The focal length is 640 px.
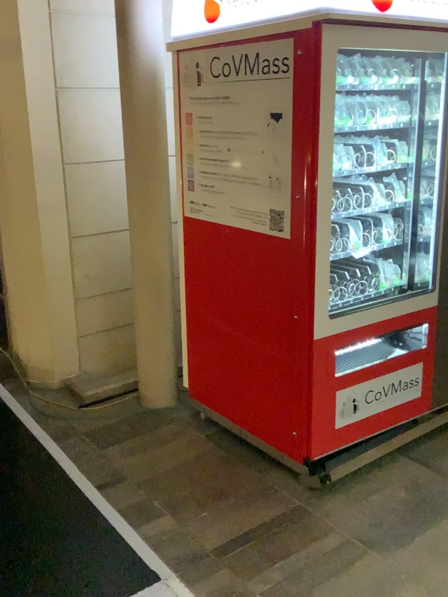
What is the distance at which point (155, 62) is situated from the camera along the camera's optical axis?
9.37 ft

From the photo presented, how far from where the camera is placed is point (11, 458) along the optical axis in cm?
275

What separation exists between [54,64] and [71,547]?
2321 mm

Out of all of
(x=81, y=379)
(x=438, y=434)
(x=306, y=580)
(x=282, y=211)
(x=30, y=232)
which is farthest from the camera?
(x=81, y=379)

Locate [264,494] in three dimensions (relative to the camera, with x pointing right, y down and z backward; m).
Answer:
(0.17, 0.80, -2.67)

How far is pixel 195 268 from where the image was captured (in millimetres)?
3051

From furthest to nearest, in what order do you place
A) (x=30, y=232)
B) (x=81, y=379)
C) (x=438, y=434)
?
(x=81, y=379)
(x=30, y=232)
(x=438, y=434)

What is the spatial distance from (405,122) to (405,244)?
726 millimetres

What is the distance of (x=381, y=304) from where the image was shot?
2.77 m

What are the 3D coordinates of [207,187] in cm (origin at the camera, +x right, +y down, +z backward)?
(-8, -50, -284)

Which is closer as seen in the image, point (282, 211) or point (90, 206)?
point (282, 211)

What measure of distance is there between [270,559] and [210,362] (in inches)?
41.2

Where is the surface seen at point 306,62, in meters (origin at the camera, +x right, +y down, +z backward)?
(0.29, -0.83, -2.21)

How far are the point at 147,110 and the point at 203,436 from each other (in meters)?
1.59

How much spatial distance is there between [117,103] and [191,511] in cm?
213

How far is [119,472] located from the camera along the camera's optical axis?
9.25 ft

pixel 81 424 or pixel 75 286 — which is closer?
pixel 81 424

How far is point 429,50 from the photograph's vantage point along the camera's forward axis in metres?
2.57

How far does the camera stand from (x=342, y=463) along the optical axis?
2809 millimetres

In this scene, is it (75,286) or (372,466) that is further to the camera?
(75,286)

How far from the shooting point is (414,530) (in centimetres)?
242

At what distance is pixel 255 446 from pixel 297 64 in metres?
1.69

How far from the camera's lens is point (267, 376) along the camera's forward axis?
2783 millimetres
